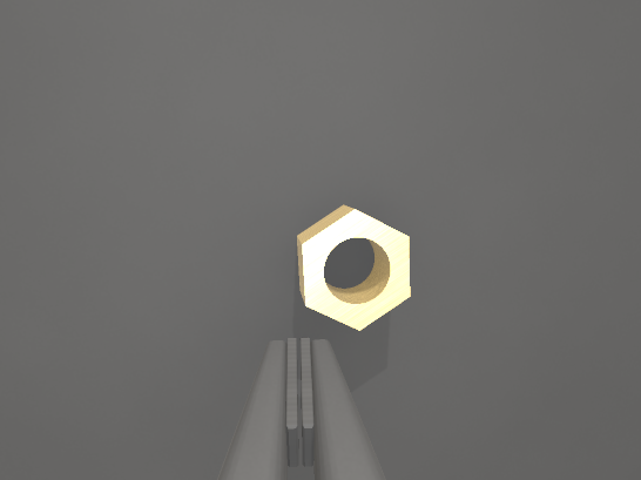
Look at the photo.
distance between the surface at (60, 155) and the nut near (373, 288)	83 mm
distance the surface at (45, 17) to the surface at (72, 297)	67 mm
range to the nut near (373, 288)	105 mm
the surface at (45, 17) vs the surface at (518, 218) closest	the surface at (45, 17)
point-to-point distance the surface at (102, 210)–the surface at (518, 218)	111 mm
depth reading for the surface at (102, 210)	100 mm
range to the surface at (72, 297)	102 mm
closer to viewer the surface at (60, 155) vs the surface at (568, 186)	the surface at (60, 155)
